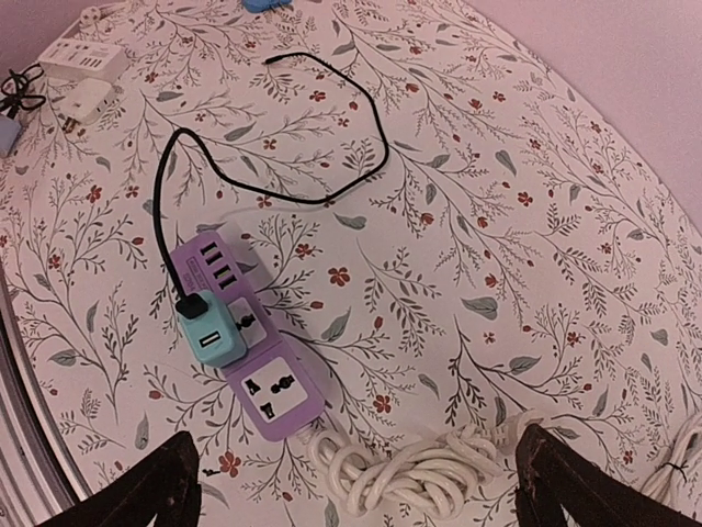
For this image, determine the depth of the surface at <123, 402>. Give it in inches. The surface at <123, 402> sits about 9.6 in away.
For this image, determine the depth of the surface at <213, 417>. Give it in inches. The surface at <213, 417> sits about 9.8 in away.
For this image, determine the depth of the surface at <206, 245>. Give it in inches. The surface at <206, 245> sits about 10.4 in away.
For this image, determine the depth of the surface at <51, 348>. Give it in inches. The surface at <51, 348> sits about 9.8 in away.
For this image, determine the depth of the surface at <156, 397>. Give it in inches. The surface at <156, 397> sits about 9.8 in away.
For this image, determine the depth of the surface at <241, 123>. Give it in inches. The surface at <241, 123> sits about 13.5 in away.
